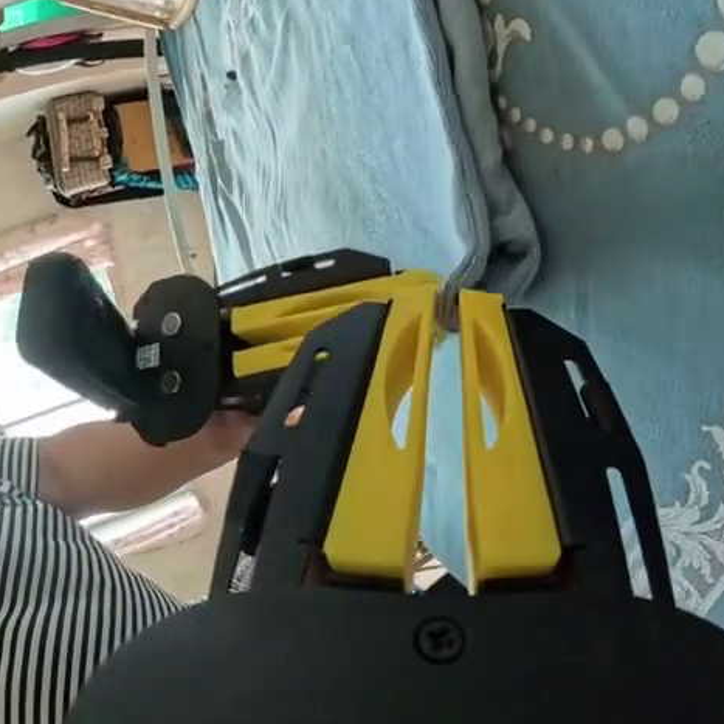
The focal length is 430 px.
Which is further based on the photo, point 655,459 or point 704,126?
point 655,459

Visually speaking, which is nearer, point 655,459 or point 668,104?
point 668,104

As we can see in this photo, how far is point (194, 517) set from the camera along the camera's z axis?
16.562 ft

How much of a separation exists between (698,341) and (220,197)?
1113 mm

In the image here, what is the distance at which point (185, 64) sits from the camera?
1.143 m

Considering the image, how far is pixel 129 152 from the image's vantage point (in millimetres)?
2684

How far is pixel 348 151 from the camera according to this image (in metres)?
0.401

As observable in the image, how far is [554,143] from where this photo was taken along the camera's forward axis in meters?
0.221

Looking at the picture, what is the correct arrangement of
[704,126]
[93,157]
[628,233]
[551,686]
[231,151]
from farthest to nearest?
[93,157]
[231,151]
[628,233]
[704,126]
[551,686]

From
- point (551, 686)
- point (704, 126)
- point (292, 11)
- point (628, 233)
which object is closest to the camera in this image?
point (551, 686)

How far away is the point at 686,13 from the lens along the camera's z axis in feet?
0.392

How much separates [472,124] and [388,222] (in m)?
0.143

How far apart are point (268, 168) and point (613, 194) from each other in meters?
0.577

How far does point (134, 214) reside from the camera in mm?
3591

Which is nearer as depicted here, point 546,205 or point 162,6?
point 546,205

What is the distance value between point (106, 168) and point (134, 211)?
3.827 ft

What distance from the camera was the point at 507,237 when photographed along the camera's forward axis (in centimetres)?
25.9

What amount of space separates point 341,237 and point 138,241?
3.973 m

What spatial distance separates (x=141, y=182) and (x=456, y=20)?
128.82 inches

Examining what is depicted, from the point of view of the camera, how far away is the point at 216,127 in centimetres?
99.7

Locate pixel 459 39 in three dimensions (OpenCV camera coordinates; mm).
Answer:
(55, -205, 224)

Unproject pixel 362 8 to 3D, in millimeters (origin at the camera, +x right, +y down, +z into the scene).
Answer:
(-13, -301, 299)

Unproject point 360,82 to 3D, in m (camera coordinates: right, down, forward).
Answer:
(-0.010, -0.249, 0.343)
